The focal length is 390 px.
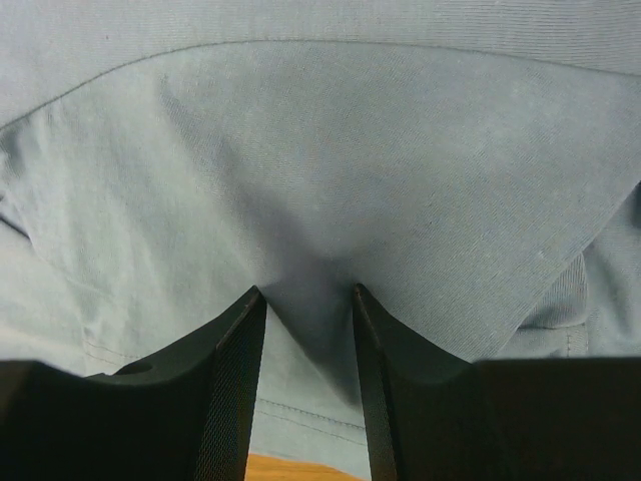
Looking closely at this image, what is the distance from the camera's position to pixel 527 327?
139 mm

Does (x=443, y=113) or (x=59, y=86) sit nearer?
(x=443, y=113)

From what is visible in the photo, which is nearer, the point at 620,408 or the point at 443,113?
the point at 620,408

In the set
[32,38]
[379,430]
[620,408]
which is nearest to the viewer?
[620,408]

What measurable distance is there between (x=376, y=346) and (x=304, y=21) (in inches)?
3.71

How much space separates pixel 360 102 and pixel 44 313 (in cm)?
18.7

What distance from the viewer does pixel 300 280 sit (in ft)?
0.497

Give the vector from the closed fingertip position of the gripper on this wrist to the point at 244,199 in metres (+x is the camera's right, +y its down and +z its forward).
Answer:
(-0.023, -0.035, -0.005)

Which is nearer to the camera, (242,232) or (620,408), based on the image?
(620,408)

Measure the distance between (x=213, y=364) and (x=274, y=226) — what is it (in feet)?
0.235

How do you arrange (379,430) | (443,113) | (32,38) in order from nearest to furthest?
(379,430)
(443,113)
(32,38)

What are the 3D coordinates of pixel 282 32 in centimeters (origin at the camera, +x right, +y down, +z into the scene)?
(-1.2, -6.3, 11.8)

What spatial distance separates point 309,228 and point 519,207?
0.070 m

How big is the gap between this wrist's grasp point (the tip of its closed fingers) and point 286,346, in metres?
0.032

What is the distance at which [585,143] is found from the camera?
0.369 ft

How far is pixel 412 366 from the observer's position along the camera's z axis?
0.247ft

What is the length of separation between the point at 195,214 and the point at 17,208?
0.089m

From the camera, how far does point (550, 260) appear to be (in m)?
0.128

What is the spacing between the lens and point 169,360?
0.081 meters

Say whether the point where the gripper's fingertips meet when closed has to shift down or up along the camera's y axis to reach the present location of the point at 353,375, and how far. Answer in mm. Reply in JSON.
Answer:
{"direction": "down", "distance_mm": 36}

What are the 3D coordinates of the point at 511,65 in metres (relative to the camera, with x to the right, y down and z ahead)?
(0.052, -0.049, 0.109)

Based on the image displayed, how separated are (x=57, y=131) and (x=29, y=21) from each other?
0.037 m

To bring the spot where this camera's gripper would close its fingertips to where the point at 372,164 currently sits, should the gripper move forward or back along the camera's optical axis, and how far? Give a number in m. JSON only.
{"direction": "back", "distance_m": 0.020}

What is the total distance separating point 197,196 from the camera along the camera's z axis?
14.8 centimetres

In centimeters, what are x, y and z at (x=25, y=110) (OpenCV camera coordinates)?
(-11.6, -5.1, 15.1)

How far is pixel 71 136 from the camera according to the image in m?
0.151

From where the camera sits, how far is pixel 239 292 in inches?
6.37
